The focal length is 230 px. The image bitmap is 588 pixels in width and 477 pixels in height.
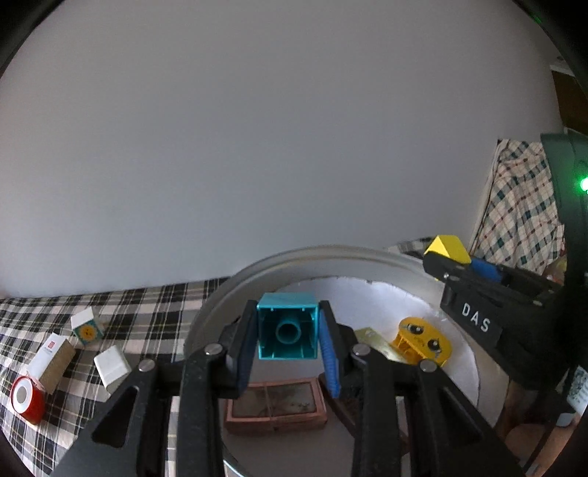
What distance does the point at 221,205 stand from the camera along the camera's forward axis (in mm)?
283

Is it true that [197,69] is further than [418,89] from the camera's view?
No

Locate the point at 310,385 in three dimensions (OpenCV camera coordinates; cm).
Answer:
(1.8, 10.1, 14.7)

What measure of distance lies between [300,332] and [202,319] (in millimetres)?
93

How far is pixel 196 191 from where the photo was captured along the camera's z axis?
26.6 centimetres

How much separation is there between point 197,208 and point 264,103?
0.533 feet

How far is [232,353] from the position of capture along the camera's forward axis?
0.076 metres

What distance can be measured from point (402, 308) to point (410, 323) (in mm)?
62

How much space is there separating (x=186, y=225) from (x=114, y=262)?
0.452ft

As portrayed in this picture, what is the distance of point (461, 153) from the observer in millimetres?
351

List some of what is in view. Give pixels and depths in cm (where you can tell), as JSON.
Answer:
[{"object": "plaid cloth", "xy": [154, 312], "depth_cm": 24.9}, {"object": "small sun-printed box", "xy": [86, 328]}, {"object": "round grey tub", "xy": [294, 257], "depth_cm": 25.7}, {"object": "white block", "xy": [112, 367], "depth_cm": 14.3}, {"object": "teal hollow toy block", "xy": [287, 330], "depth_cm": 11.8}, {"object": "brown flat case", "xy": [276, 404], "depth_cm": 13.1}]

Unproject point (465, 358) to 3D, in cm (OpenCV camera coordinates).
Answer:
(17.5, 10.6, 15.0)

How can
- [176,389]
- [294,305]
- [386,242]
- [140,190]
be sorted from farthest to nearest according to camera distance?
[386,242], [140,190], [294,305], [176,389]

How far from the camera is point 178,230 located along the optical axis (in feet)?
0.919

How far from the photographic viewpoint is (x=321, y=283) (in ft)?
0.910

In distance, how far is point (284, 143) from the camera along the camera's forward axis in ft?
0.882

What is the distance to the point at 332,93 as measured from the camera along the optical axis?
0.249 metres

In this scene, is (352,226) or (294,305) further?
(352,226)
